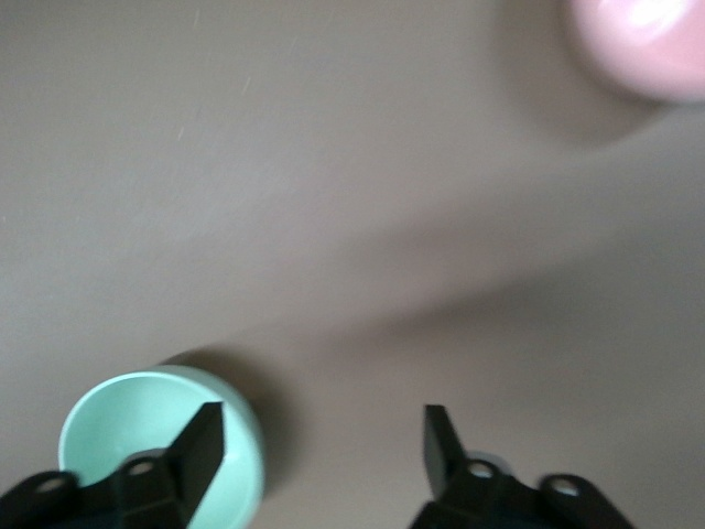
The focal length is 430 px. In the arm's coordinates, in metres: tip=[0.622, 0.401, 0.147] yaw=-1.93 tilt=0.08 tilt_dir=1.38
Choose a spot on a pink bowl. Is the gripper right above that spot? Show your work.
Pink bowl: pixel (644, 43)
Going straight down, the gripper lands at: (354, 321)
Offset right in the picture ≈ 0.176 m
Offset up in the picture ≈ 0.175 m
Picture right, in the arm's axes = (cos(yaw), sin(yaw)) = (cos(-1.93), sin(-1.93)) = (-0.352, -0.936)
Picture up, in the arm's axes = (-sin(yaw), cos(yaw)) = (0.936, -0.352)
Move = offset right × picture right + offset up × picture up = 0.176 × (-0.352, -0.936) + 0.175 × (0.936, -0.352) = (0.102, -0.226) m
Goal = tip + move = (0.622, 0.401) + (0.102, -0.226) = (0.724, 0.175) m
Length of the move = √(0.102² + (-0.226)²) = 0.248 m
Lined up (within 0.02 m)? 0.248 ≥ 0.02, so no
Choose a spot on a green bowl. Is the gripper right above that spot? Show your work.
Green bowl: pixel (136, 412)
Going straight down, the gripper lands at: (354, 321)
Offset right in the picture ≈ -0.163 m
Offset up in the picture ≈ -0.066 m
Picture right, in the arm's axes = (cos(yaw), sin(yaw)) = (cos(-1.93), sin(-1.93)) = (-0.352, -0.936)
Picture up, in the arm's axes = (-sin(yaw), cos(yaw)) = (0.936, -0.352)
Move = offset right × picture right + offset up × picture up = -0.163 × (-0.352, -0.936) + (-0.066) × (0.936, -0.352) = (-0.004, 0.176) m
Goal = tip + move = (0.622, 0.401) + (-0.004, 0.176) = (0.618, 0.577) m
Length of the move = √((-0.004)² + 0.176²) = 0.176 m
Lined up (within 0.02 m)? 0.176 ≥ 0.02, so no
